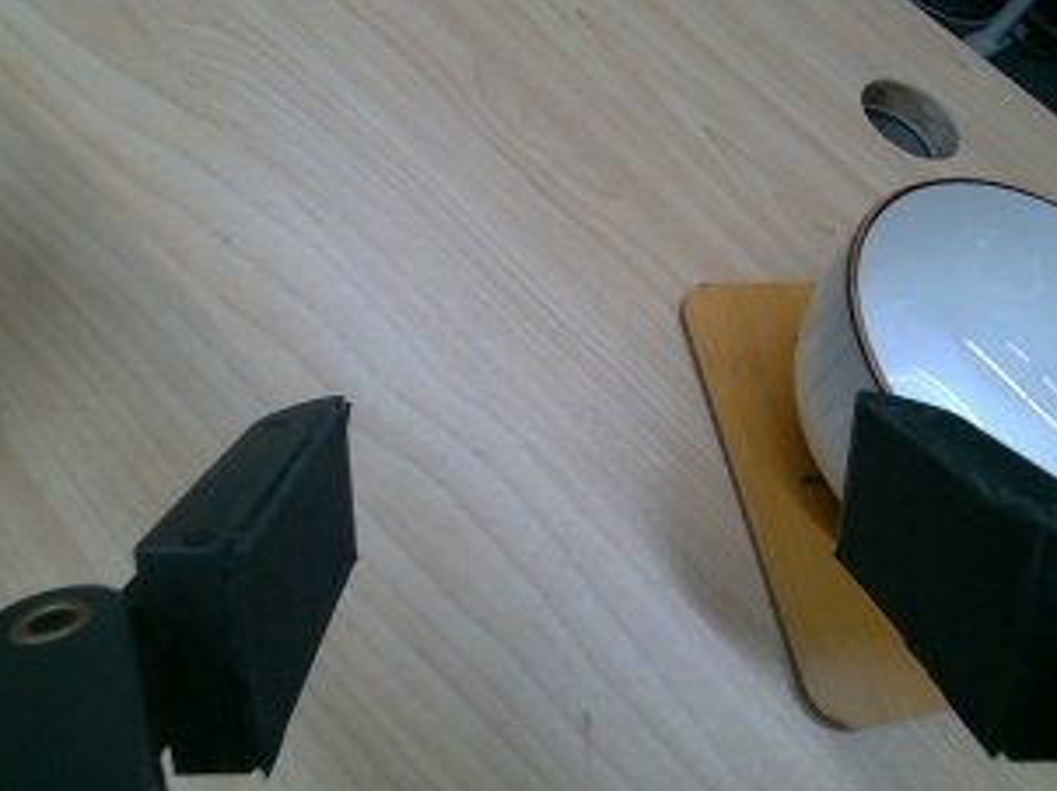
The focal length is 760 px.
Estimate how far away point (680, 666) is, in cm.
19.5
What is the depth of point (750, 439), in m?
0.230
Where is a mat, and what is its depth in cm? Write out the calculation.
Position in the image: (761, 477)
Edge pixels: (738, 284), (880, 724)
Size in the image = √((880 − 738)² + (724 − 284)²) = 462 px
Physical size ≈ 13.8 cm
Depth = focal length × physical size ÷ size in the image = 760 × 13.8 ÷ 462 = 22.7 cm
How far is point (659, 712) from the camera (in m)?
0.188
